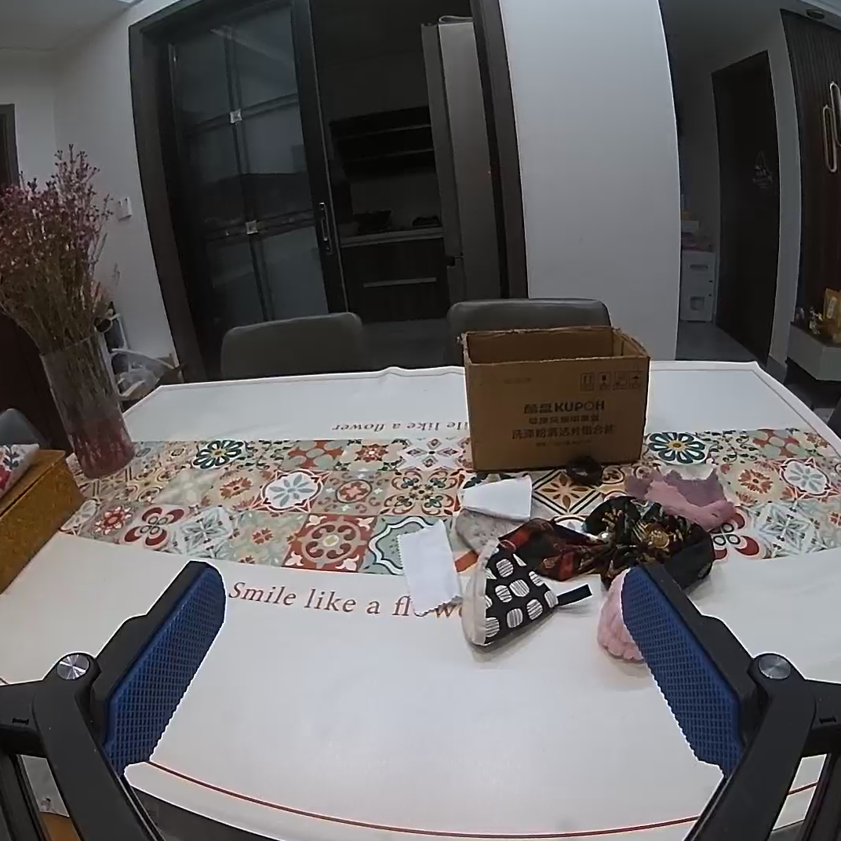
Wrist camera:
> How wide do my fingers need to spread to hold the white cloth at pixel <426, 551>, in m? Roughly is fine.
About 0.05 m.
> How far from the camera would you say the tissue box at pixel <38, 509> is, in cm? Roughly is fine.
56 cm from the camera.
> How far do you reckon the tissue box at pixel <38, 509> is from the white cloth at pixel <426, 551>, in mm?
596 mm
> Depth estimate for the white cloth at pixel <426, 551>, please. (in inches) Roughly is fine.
That's 20 in.
